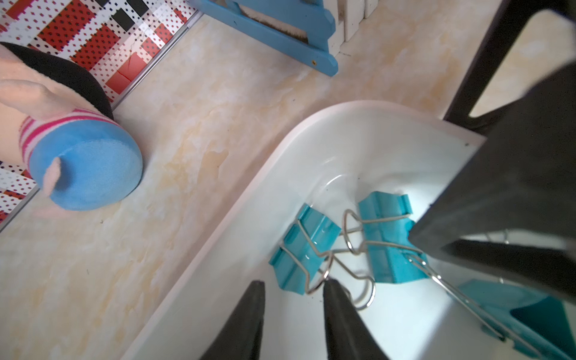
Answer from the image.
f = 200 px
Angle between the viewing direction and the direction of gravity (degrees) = 26
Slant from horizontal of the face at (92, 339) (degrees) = 0
